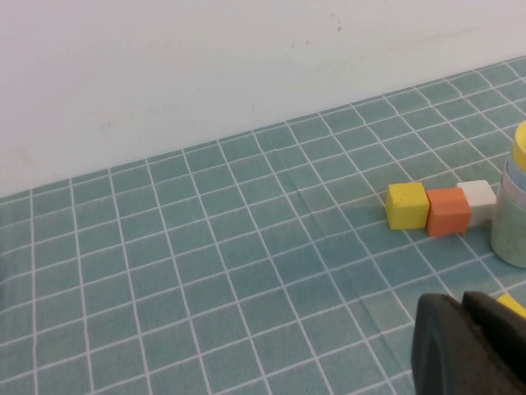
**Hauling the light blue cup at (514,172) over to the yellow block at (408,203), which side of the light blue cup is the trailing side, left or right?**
right

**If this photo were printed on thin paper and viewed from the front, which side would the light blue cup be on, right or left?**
right

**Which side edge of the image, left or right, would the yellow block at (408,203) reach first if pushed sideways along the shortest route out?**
right

